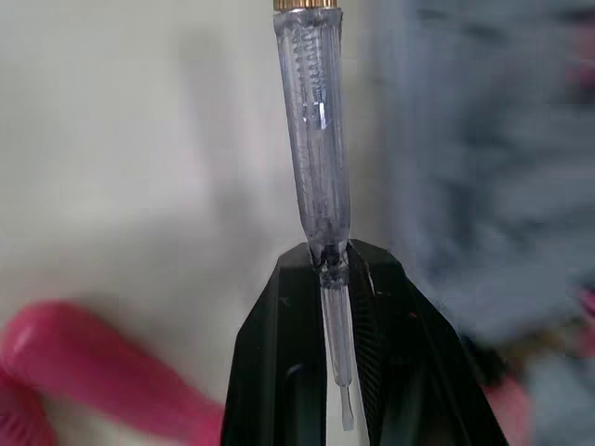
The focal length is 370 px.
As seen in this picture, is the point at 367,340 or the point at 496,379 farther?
the point at 496,379

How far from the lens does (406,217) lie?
0.365 ft

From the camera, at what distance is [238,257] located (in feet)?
0.388

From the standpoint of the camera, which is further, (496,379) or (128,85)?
(496,379)

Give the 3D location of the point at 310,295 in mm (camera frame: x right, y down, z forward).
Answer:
(2, 14, 71)

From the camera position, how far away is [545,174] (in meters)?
0.120

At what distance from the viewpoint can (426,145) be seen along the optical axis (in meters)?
0.103

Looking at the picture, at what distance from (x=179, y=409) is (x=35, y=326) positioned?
0.168ft

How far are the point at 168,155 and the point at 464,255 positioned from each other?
9.9 centimetres

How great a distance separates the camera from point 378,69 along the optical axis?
0.311 ft

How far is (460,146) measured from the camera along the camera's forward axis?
10.9cm

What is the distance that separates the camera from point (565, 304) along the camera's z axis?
146mm

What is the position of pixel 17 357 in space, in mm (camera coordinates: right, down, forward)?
(-78, 37, 99)

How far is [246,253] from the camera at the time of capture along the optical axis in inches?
4.65

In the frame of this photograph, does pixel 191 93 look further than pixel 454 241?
No

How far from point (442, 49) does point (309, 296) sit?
0.076m
